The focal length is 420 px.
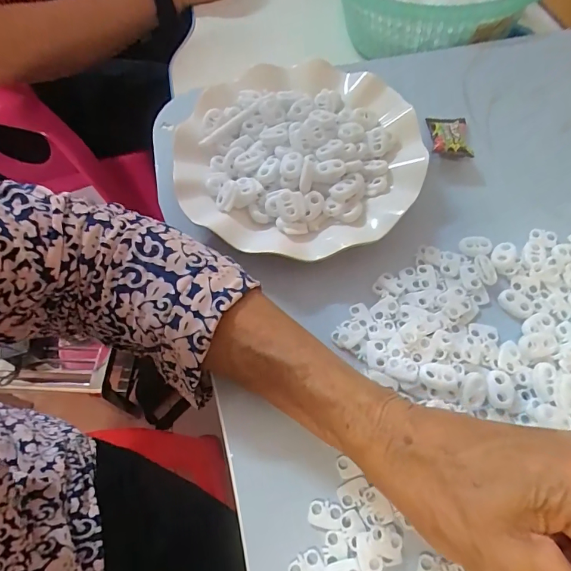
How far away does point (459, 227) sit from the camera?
0.306 m

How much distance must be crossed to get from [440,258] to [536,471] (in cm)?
16.1

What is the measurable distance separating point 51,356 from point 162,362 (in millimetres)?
708

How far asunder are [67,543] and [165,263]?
0.226 m

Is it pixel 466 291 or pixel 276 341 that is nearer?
pixel 276 341

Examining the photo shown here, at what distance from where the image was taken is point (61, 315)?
0.258 m

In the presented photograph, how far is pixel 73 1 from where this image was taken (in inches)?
20.73

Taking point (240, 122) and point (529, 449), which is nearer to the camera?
point (529, 449)

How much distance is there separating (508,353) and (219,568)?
0.988 ft

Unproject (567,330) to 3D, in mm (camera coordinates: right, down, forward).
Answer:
(178, 28, 263)

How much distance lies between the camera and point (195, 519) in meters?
0.374

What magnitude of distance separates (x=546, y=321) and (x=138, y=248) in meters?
0.256

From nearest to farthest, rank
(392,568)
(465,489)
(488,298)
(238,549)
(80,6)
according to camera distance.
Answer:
(465,489), (392,568), (488,298), (238,549), (80,6)

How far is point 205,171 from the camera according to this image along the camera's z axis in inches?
12.34

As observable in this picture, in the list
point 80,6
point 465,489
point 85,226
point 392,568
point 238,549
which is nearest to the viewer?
point 465,489

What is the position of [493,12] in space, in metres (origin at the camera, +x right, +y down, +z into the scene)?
(0.202, -0.265, 0.406)

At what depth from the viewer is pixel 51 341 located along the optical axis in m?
0.834

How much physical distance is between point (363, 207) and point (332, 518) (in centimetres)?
19.7

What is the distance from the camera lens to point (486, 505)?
157 mm

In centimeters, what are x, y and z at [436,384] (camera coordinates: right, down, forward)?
(8.9, 5.8, 24.6)

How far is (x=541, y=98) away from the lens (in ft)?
1.183

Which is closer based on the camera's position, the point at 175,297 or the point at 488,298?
the point at 175,297

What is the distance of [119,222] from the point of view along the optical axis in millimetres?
251
